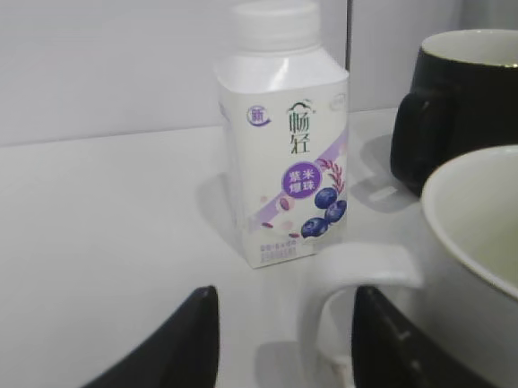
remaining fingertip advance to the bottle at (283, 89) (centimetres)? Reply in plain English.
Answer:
The axial distance from the jaws to the bottle at (283, 89) is 8.8 centimetres.
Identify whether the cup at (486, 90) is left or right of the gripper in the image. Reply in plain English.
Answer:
For alignment with the cup at (486, 90), the direction of travel is right.
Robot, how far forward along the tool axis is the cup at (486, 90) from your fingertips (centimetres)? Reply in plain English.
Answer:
Counting only the direction the gripper points, the cup at (486, 90) is ahead of the jaw tips by 13.2 centimetres.
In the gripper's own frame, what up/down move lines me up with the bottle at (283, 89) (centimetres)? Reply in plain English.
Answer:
In gripper coordinates, the vertical correction needed to align with the bottle at (283, 89) is 5.0 centimetres up.
